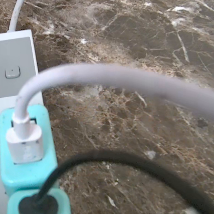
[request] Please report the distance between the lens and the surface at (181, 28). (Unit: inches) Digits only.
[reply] 11.9
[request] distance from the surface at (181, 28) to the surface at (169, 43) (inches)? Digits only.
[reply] 1.2
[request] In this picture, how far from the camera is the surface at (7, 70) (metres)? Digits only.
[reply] 0.181
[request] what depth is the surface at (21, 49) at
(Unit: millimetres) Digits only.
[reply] 199
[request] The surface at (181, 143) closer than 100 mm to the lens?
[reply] No
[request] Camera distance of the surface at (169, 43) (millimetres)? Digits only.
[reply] 285
